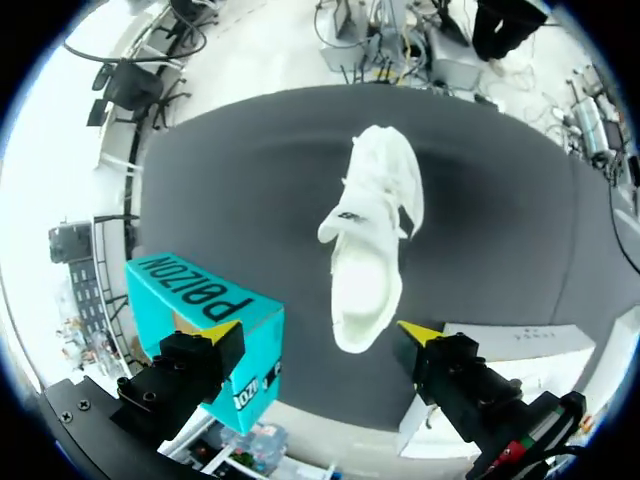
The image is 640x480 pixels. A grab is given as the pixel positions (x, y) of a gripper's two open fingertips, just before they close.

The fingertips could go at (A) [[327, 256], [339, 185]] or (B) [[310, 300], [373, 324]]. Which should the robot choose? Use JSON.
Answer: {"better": "A", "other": "finger_hits_object"}

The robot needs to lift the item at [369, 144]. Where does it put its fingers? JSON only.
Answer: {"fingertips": [[311, 223], [402, 247]]}

